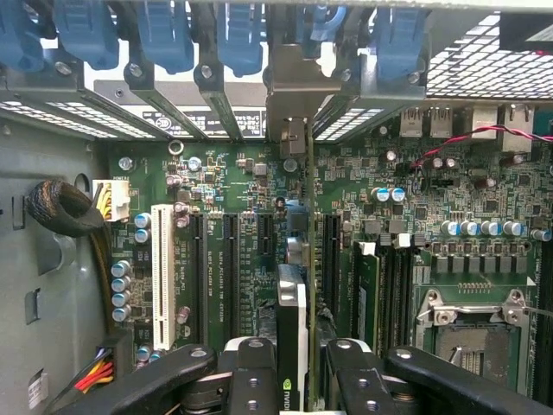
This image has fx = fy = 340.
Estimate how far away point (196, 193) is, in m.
0.209
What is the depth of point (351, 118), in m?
0.133
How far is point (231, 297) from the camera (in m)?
0.213
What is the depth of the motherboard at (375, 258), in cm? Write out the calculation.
Physical size: about 27.3 cm
Endpoints: (113, 242), (540, 269)
Size in pixels = sqrt((540 - 113)^2 + (269 - 242)^2) = 428 px
Depth = focal length * physical size / size in pixels = 340 * 27.3 / 428 = 21.7 cm
